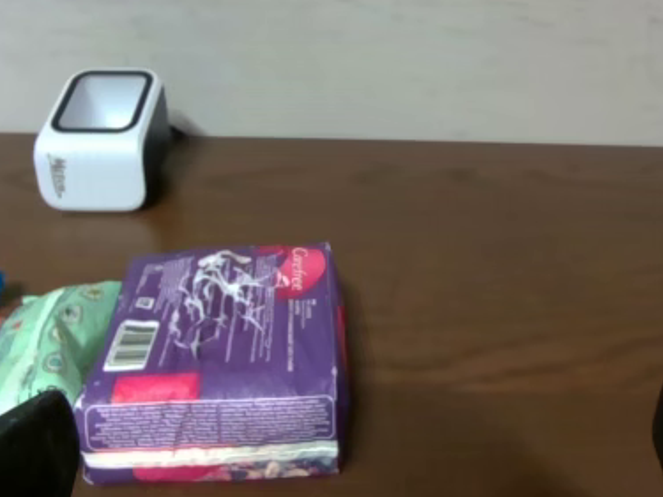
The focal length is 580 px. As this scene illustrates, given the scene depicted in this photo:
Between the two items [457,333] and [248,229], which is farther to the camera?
[248,229]

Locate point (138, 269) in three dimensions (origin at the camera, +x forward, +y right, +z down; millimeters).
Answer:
(318, -105, 11)

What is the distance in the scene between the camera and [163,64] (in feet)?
1.868

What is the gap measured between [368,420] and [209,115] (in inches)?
15.71

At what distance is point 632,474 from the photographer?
0.270 meters

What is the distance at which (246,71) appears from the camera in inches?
22.35

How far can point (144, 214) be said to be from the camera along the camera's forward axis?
0.479 meters

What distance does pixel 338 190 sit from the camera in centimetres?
51.1

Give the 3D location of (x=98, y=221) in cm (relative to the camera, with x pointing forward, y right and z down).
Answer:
(47.0, -18.8, -2.2)

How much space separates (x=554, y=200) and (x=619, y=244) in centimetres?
7.6

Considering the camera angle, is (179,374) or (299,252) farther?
(299,252)

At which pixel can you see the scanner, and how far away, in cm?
(105,140), 45.3 cm

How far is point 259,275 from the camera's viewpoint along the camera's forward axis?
12.19 inches

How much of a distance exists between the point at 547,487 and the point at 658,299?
0.585 ft

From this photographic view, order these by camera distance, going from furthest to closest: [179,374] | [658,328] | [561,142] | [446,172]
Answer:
[561,142]
[446,172]
[658,328]
[179,374]

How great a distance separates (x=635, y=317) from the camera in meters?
0.362

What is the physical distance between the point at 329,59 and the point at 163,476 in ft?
1.366

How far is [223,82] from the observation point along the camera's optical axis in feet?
1.886

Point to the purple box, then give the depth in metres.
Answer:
[218,359], 0.261 metres
